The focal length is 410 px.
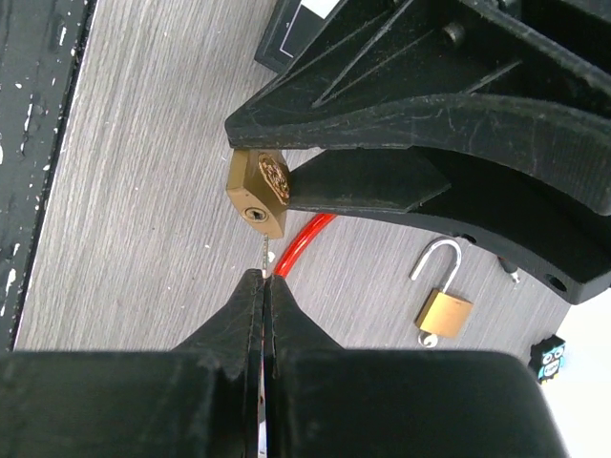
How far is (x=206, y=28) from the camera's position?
29.7 centimetres

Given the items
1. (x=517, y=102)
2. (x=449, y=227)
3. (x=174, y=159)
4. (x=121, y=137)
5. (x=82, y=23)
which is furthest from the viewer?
(x=174, y=159)

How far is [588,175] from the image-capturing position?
0.290ft

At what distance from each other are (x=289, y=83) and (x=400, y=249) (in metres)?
0.335

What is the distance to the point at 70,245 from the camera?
0.305m

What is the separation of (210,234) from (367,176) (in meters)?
0.215

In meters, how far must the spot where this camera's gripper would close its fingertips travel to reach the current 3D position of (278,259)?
0.243

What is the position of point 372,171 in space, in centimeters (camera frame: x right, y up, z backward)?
(2.7, 2.3, -16.9)

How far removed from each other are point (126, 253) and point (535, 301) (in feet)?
1.793

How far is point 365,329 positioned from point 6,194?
1.216ft

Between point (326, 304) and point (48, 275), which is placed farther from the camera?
point (326, 304)

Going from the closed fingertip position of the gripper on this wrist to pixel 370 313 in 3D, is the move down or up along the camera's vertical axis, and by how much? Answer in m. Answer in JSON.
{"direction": "down", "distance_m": 0.077}

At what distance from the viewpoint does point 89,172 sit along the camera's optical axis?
29.4cm

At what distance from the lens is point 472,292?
1.751 ft

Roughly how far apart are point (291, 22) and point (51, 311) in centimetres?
29.2

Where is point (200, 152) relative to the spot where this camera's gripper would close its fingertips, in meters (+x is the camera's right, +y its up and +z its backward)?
(-0.070, 0.079, -0.177)

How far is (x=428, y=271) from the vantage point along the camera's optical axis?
0.487 meters

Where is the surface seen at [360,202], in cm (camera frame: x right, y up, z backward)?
(2.1, 1.0, -16.4)

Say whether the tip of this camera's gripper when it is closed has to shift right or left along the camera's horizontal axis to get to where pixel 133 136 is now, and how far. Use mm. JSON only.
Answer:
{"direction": "left", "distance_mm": 114}

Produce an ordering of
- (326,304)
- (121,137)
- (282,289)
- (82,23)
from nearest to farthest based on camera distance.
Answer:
(282,289), (82,23), (121,137), (326,304)

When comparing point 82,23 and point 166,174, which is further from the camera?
point 166,174

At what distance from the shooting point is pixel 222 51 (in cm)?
30.7

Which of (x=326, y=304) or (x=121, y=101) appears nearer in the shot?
(x=121, y=101)

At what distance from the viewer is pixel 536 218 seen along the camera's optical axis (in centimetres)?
13.9

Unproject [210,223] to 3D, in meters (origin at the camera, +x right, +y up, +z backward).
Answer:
(-0.082, 0.005, -0.350)

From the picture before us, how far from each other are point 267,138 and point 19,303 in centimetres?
27.9

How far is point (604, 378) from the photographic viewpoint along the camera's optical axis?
2.029 ft
